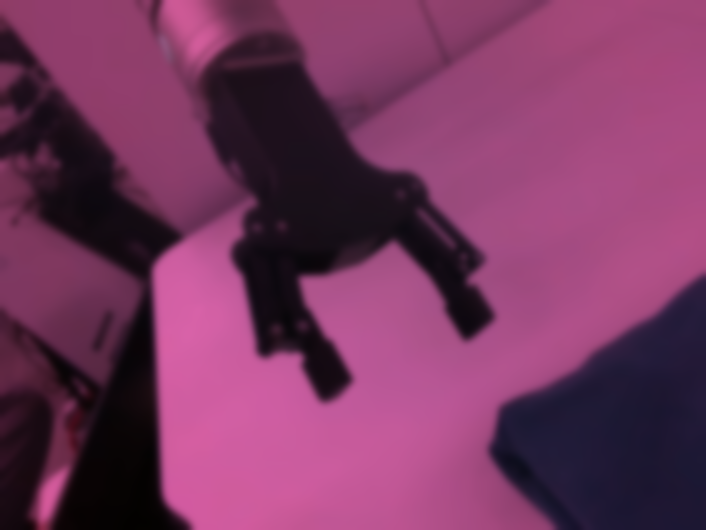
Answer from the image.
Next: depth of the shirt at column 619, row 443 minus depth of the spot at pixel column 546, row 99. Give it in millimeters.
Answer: -347
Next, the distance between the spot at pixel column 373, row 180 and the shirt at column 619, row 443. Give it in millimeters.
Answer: 157
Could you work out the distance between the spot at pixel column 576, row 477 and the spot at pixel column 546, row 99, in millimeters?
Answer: 440
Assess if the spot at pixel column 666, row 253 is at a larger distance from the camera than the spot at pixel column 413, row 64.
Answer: no
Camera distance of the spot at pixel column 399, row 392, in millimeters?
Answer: 453
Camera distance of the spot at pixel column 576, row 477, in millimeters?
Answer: 291
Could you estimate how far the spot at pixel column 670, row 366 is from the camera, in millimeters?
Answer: 312
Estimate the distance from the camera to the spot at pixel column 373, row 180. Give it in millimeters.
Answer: 278
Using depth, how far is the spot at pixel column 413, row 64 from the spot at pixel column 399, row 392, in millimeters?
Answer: 504
